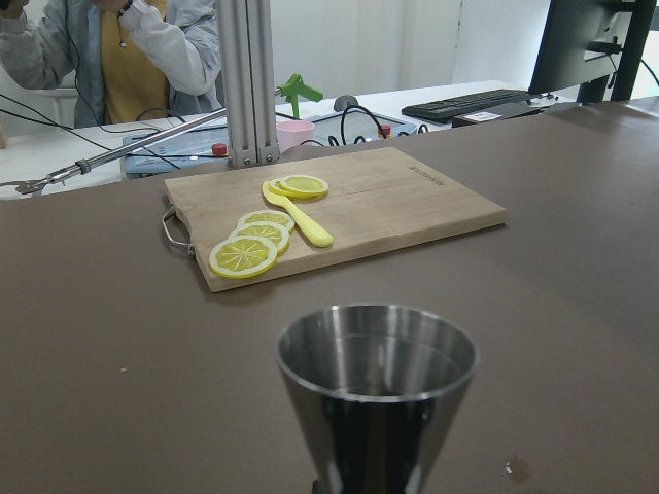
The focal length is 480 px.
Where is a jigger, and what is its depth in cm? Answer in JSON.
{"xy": [378, 375], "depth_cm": 13.5}
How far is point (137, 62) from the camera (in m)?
1.23
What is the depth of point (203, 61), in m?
1.21
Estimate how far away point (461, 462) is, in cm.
27.1
